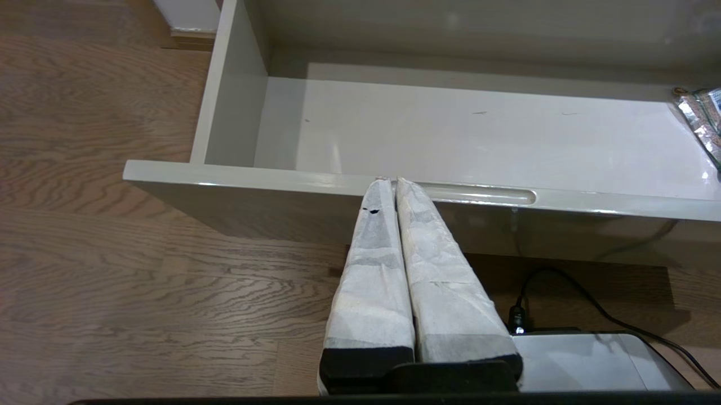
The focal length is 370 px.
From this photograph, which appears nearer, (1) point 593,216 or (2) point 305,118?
(1) point 593,216

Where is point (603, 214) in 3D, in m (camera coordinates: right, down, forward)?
(0.204, 0.006, 0.307)

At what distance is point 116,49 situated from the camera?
1.08m

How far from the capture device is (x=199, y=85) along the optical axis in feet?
3.41

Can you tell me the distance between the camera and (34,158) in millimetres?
973

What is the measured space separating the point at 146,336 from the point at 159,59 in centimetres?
77.4

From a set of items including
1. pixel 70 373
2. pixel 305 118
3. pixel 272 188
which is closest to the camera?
pixel 272 188

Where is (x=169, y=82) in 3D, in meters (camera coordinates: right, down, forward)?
(-0.549, -0.360, 1.048)

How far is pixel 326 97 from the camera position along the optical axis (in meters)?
0.57

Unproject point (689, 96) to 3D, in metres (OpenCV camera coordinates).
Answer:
(0.502, -0.171, 0.558)

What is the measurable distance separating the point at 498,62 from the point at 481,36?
8.1 centimetres

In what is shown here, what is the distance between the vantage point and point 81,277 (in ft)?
2.91

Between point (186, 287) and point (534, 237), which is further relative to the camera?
point (186, 287)

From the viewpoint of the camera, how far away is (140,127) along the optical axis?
1.00 metres

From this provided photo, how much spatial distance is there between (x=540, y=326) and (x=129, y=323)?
967 mm

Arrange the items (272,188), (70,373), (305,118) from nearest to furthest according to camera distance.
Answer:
1. (272,188)
2. (305,118)
3. (70,373)

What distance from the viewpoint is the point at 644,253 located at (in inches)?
16.16

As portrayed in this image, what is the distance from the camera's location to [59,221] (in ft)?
3.04

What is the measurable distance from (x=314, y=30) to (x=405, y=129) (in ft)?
0.65

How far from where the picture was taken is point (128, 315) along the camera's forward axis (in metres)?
0.86

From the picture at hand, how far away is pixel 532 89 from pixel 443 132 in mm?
166

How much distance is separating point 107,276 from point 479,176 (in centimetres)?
88.9

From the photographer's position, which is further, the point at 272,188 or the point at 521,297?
the point at 521,297
